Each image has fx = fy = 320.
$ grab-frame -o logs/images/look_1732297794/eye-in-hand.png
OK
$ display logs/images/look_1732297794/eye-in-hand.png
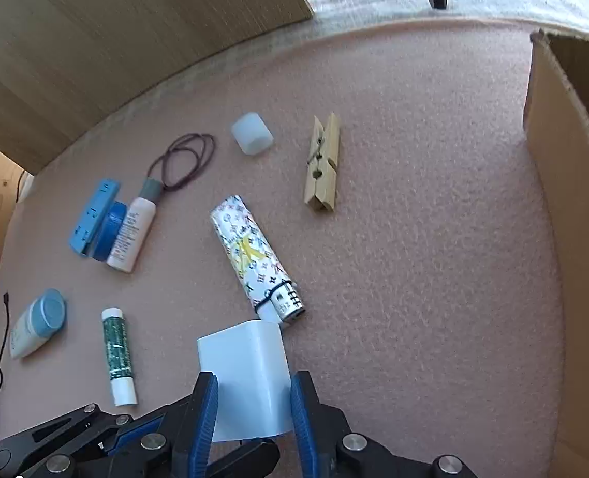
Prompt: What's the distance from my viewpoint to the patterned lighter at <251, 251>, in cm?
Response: 15.1 centimetres.

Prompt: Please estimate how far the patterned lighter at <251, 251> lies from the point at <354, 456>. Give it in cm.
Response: 10.5 centimetres.

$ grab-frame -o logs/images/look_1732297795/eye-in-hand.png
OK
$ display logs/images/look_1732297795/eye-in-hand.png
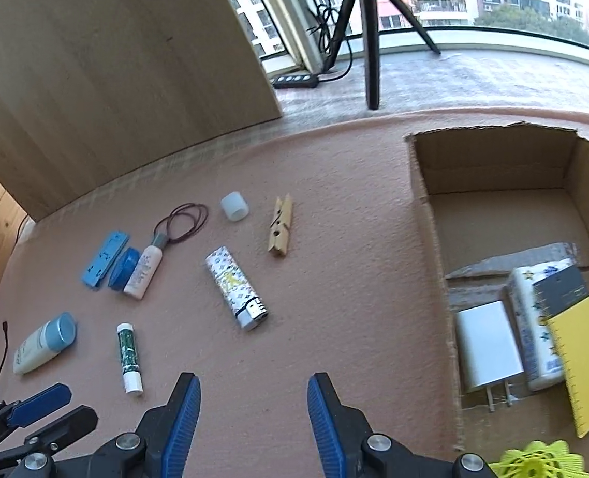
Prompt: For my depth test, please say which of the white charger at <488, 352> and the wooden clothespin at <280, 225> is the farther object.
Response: The wooden clothespin.

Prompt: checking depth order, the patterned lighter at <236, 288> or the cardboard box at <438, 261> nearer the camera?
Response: The cardboard box.

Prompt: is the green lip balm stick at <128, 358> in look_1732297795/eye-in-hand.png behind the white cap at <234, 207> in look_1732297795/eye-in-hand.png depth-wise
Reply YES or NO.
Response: NO.

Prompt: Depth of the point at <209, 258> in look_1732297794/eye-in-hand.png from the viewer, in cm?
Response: 17.5 centimetres.

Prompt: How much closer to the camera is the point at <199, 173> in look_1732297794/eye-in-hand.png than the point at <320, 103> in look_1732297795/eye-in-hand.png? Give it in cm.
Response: 15.1 centimetres.

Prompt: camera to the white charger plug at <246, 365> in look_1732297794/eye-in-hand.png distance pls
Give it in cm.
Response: 11.0 centimetres.

